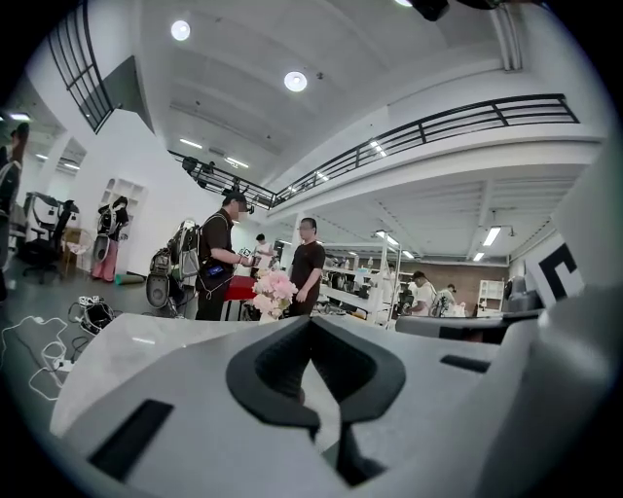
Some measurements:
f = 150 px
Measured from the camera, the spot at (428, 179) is 1.41 m away.
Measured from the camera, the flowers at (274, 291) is 0.40 m away.
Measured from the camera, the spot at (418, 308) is 1.78 m away.
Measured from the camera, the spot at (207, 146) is 5.34 m away.
